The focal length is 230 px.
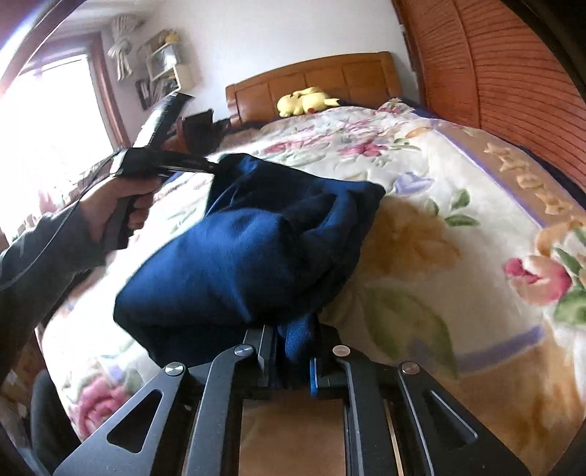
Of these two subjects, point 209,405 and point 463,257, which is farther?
point 463,257

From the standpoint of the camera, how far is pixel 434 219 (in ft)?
0.807

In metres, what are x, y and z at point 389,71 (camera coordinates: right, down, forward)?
(0.715, -1.274, 1.168)

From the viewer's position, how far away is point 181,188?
782mm

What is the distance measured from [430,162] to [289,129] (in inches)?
40.12

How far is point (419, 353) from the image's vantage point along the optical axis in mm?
136

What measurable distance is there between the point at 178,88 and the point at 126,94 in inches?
21.72

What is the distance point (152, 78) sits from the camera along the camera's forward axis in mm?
1333

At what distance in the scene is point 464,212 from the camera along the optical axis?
0.756ft

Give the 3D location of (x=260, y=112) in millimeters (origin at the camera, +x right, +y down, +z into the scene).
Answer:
(-237, -1025, 1517)

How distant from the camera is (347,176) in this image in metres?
0.416

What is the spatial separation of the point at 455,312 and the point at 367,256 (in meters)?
0.110

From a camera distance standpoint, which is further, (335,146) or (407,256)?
(335,146)

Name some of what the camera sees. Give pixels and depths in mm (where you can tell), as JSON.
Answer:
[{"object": "yellow plush toy", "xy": [303, 100], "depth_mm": 1284}, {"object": "dark blue garment", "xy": [256, 249]}, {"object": "wooden headboard", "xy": [315, 78], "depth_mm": 1320}, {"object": "floral bedspread", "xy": [457, 190], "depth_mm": 267}, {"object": "bright window", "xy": [47, 109]}]

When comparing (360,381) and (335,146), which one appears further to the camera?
(335,146)

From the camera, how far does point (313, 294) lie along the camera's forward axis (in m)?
0.105

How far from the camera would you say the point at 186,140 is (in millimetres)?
1207

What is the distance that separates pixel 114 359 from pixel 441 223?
1.442 ft
